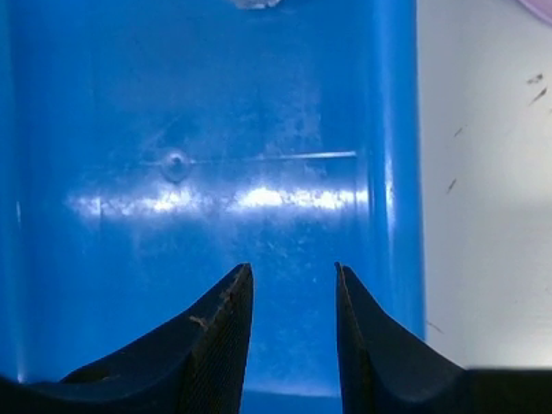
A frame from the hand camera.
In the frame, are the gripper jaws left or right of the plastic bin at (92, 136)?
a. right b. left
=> a
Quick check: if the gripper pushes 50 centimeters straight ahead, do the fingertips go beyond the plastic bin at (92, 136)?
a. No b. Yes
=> b
